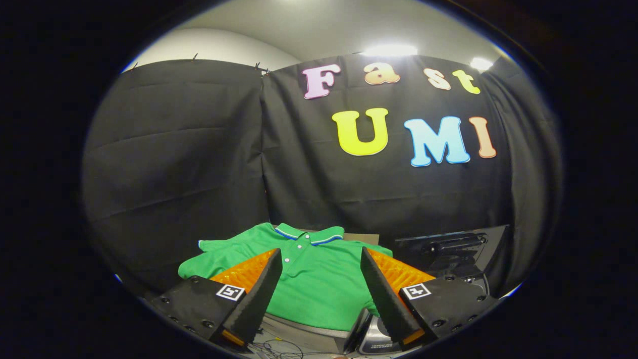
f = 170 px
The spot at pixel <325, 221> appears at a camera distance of 1.02 m.
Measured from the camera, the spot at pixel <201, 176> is 0.66 m away.
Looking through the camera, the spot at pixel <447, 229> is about 0.73 m away.
